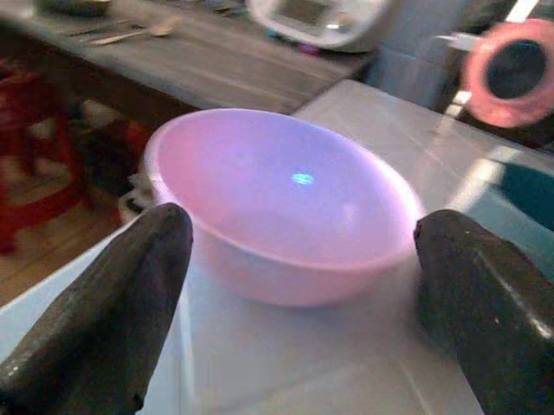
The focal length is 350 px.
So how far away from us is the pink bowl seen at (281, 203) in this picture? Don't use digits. Nine inches
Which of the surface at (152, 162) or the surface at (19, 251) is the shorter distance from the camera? The surface at (152, 162)
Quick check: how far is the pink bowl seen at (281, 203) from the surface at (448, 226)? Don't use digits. Six inches
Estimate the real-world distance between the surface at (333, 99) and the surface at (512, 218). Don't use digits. Sixteen inches
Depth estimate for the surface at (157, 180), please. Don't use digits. Six inches
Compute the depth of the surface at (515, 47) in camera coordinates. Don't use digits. Nineteen inches
